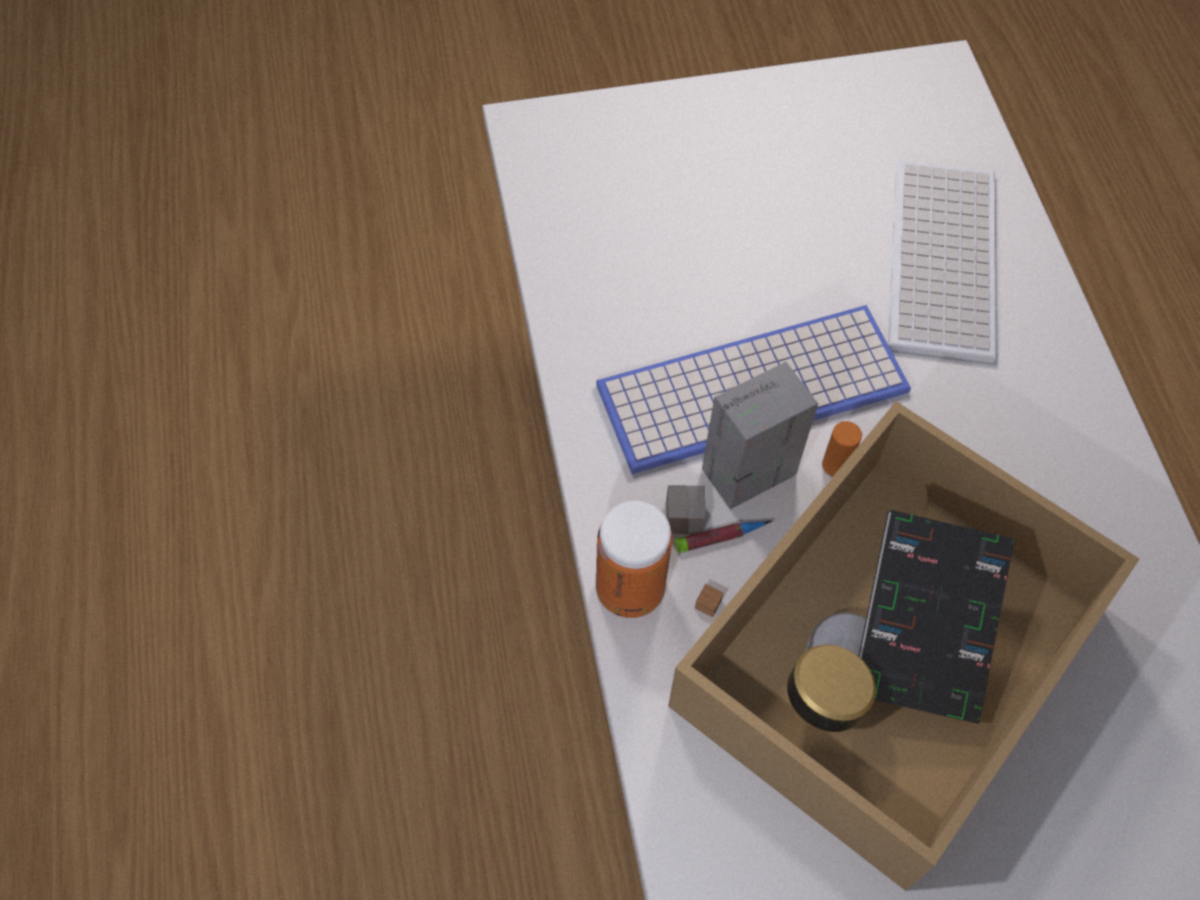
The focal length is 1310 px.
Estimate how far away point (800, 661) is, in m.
1.328
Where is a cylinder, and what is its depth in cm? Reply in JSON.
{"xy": [841, 446], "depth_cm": 147.6}
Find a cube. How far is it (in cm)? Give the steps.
Pixel: (686, 508)
Edges: (686, 485), (686, 533)
Apparent size = 533 − 485 = 48 px
Real size ≈ 5.4 cm
Depth = focal length × real size ÷ apparent size = 1310 × 5.4 ÷ 48 = 147.4 cm
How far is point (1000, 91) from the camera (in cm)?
277.2
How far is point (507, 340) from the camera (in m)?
2.442
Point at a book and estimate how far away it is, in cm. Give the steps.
Pixel: (935, 615)
Edges: (915, 708), (952, 524)
Apparent size = √((952 − 915)² + (708 − 524)²) = 188 px
Real size ≈ 19.5 cm
Depth = focal length × real size ÷ apparent size = 1310 × 19.5 ÷ 188 = 135.9 cm
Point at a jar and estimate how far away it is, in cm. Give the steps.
Pixel: (632, 559)
Edges: (596, 558), (669, 560)
Apparent size = √((669 − 596)² + (560 − 558)²) = 73 px
Real size ≈ 7.5 cm
Depth = focal length × real size ÷ apparent size = 1310 × 7.5 ÷ 73 = 134.6 cm
